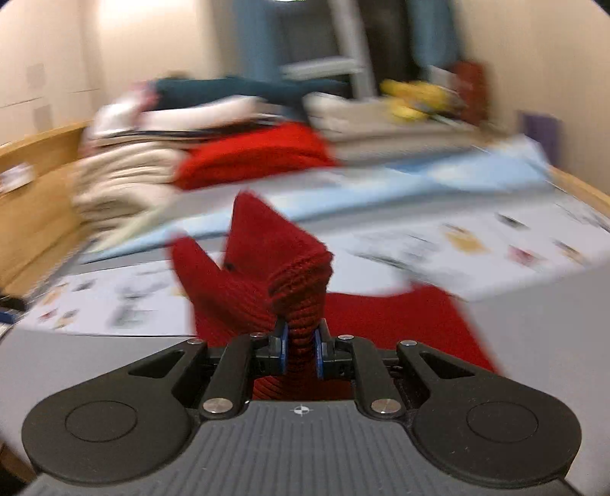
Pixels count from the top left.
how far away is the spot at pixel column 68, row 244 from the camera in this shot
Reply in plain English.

From the lens, the spot at pixel column 68, row 244 is about 979 millimetres away.

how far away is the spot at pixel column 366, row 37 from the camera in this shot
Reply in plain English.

From the lens, the spot at pixel column 366, row 37 is about 1683 millimetres away.

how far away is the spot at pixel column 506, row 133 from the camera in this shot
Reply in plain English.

From the lens, the spot at pixel column 506, row 133 is about 1152 millimetres away.

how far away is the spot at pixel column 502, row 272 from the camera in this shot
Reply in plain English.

From the lens, the spot at pixel column 502, row 272 is about 425 millimetres away.

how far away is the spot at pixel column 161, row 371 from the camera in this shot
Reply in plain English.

From the lens, the spot at pixel column 161, row 371 is about 75 millimetres away.

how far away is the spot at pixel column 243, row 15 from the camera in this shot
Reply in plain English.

From the lens, the spot at pixel column 243, row 15 is about 1447 millimetres away.

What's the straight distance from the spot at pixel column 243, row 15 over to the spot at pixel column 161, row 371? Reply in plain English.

The estimated distance from the spot at pixel column 161, row 371 to the spot at pixel column 243, row 15 is 2239 millimetres.

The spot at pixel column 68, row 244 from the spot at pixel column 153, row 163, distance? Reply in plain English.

In the real scene, the spot at pixel column 68, row 244 and the spot at pixel column 153, row 163 are separated by 578 millimetres, point to point.

